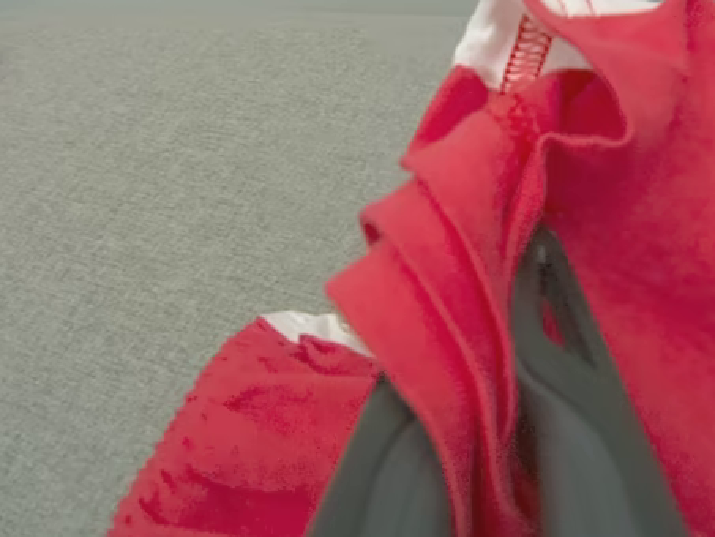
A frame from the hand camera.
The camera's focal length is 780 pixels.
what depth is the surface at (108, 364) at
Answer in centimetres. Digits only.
26.8
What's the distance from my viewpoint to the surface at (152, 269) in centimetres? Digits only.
28.7
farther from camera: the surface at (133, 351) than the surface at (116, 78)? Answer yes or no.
No
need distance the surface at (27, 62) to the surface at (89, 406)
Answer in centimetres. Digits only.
25.9
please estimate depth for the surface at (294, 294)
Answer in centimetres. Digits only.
25.4
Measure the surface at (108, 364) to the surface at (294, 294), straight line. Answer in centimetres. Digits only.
6.5
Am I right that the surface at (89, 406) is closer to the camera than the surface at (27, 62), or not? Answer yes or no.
Yes
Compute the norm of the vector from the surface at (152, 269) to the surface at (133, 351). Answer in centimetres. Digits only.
3.3
